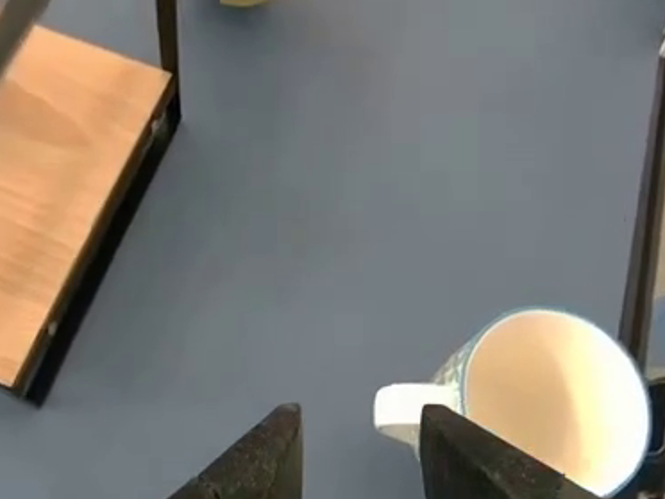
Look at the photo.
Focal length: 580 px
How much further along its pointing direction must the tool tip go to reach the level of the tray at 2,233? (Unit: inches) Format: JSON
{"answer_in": 7.7}
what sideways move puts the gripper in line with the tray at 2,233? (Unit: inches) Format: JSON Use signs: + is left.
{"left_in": 6.6}
